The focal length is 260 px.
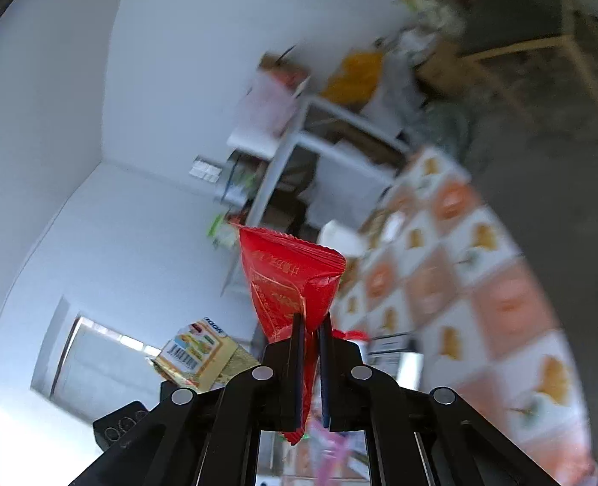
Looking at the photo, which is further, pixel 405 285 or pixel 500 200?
pixel 500 200

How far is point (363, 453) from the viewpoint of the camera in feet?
0.824

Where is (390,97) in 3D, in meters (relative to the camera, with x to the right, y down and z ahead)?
(0.478, -0.790, 1.215)

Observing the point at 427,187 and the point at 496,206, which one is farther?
the point at 496,206

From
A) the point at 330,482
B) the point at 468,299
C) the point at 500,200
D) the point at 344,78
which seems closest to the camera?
the point at 468,299

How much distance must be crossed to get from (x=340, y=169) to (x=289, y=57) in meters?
1.003

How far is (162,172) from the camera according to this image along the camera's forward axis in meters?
2.518

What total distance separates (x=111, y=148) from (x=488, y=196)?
10.897 ft

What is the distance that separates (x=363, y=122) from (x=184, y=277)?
1852 millimetres

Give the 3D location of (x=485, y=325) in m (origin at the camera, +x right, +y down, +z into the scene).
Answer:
(0.195, 0.084, 0.217)

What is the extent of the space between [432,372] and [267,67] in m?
1.971

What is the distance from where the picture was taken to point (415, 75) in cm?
102.6

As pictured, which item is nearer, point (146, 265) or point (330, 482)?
point (330, 482)

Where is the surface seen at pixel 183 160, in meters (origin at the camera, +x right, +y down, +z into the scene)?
(-1.165, -0.837, 2.389)

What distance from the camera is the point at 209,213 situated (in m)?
2.638

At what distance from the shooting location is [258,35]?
151.2 cm

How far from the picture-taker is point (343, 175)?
1.537 m

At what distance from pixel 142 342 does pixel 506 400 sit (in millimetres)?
2235

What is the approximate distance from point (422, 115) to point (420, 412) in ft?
4.103

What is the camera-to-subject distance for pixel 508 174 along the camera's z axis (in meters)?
0.693

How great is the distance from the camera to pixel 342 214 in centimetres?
161.7

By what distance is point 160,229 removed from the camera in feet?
7.667

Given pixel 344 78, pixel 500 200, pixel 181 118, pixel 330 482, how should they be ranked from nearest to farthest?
1. pixel 330 482
2. pixel 500 200
3. pixel 344 78
4. pixel 181 118
